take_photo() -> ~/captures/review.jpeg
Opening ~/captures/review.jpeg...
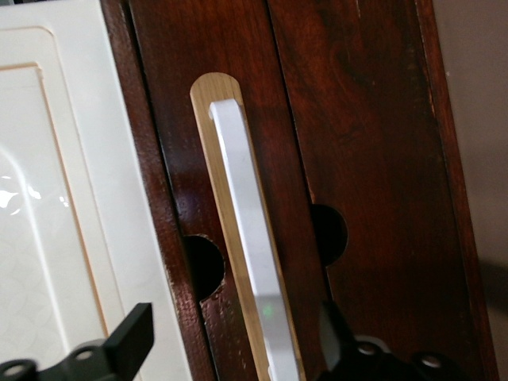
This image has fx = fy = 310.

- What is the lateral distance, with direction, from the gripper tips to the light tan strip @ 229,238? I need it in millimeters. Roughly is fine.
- Left 3 mm
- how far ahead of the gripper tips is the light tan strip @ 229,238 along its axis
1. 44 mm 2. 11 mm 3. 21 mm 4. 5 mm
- 3
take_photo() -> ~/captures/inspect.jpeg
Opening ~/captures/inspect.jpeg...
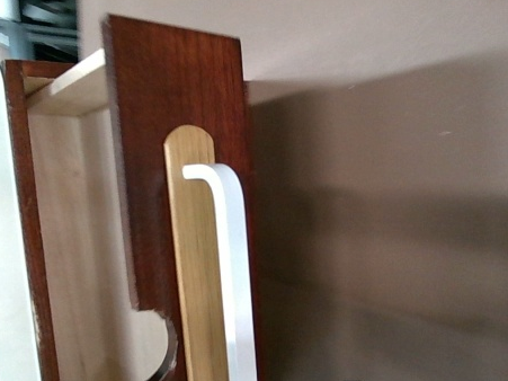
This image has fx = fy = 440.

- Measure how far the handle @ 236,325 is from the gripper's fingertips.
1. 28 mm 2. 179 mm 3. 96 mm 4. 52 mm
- 4
